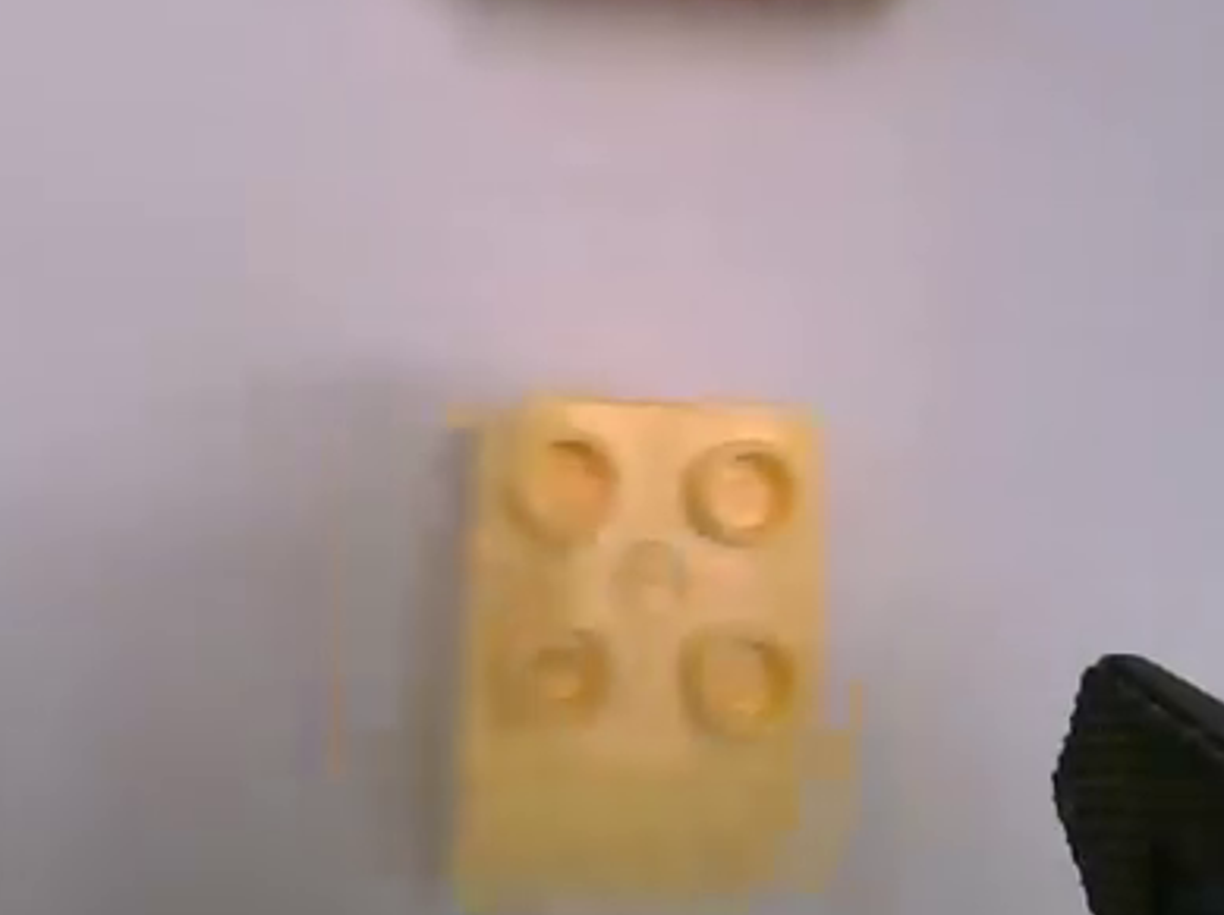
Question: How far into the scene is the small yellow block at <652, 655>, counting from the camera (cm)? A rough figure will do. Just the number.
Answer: 11

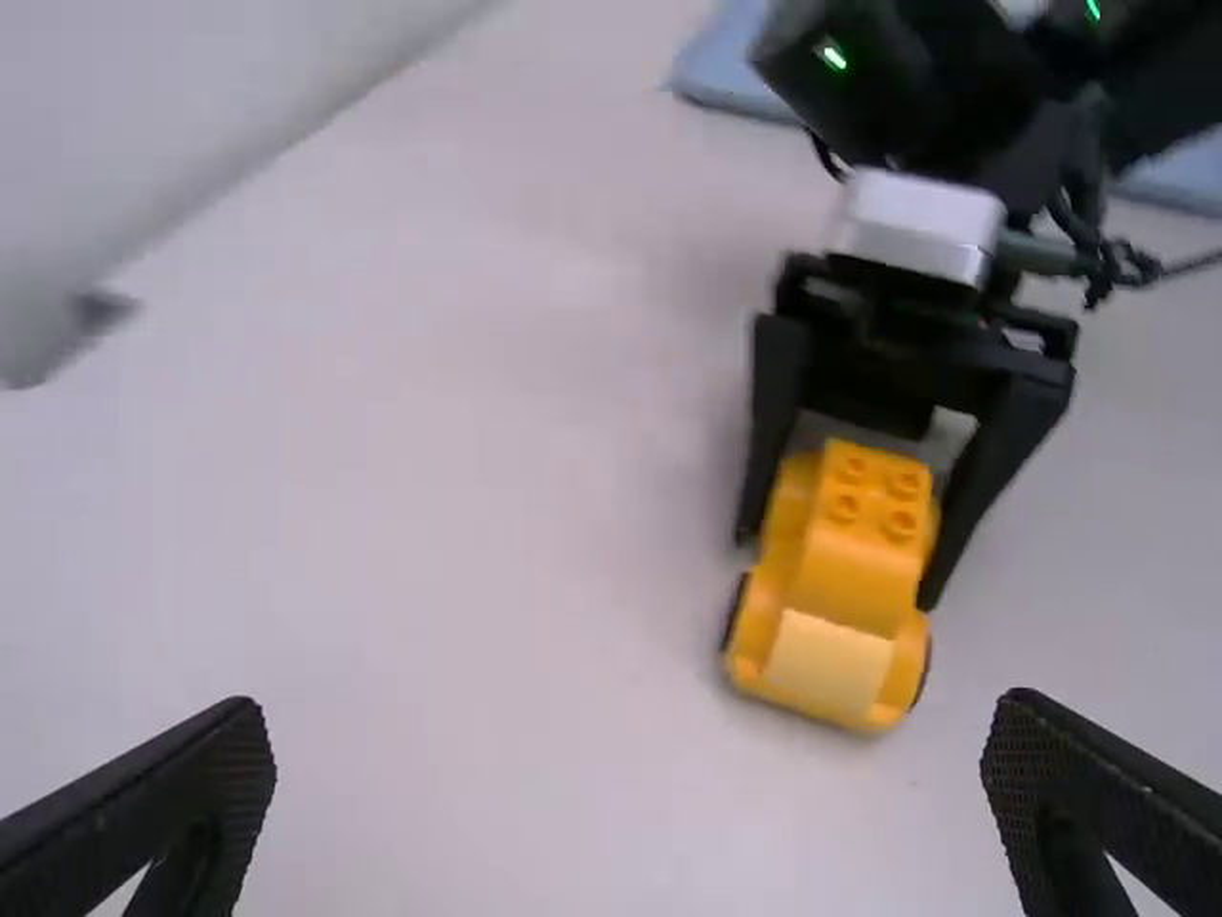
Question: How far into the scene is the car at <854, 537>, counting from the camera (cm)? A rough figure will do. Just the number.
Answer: 22

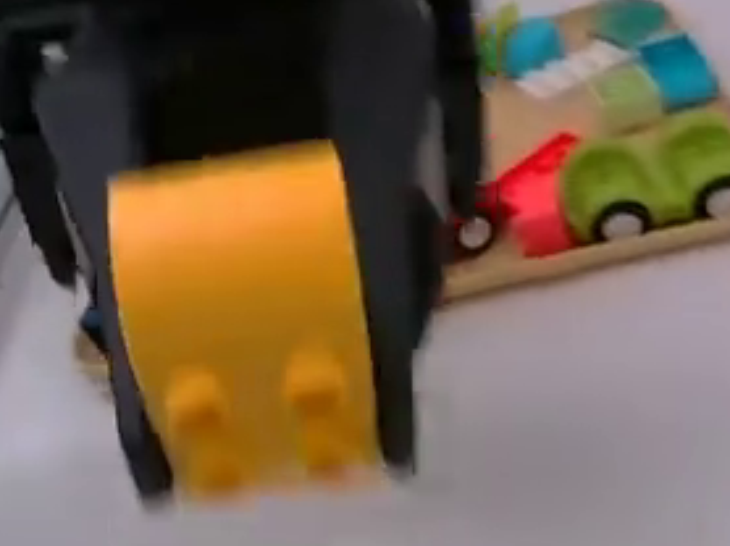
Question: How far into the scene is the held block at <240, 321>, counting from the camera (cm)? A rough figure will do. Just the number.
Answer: 14

